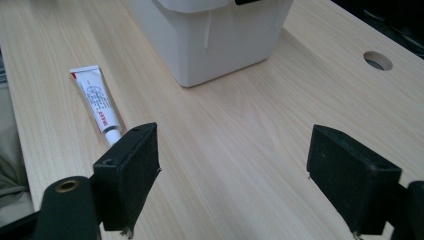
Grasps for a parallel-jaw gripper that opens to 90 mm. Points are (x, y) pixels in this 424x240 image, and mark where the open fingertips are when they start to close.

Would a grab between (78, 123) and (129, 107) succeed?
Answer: Yes

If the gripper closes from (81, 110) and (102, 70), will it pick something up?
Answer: No

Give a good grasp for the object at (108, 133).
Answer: [[79, 110], [118, 95]]

